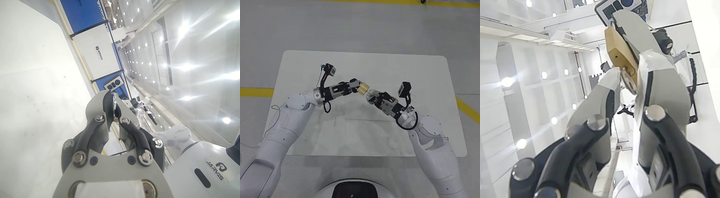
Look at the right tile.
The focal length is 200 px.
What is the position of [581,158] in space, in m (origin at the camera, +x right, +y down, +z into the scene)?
(-0.007, 0.023, 0.082)

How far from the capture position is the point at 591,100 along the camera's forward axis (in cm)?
10.3

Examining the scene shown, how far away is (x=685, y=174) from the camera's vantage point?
0.068m

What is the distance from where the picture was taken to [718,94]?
50.4 cm

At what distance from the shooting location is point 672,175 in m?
0.072

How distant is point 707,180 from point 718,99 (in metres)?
0.531

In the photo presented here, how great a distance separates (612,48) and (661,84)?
0.053 m

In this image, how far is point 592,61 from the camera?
6446 mm

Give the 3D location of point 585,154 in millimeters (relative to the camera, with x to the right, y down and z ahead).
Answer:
(-5, 22, 84)

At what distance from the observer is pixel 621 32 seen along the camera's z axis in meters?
0.159

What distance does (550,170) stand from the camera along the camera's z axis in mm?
74

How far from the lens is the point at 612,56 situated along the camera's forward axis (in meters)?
0.145

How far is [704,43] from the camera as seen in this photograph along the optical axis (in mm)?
496

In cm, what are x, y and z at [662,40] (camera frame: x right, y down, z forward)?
(6.6, -6.1, 19.7)
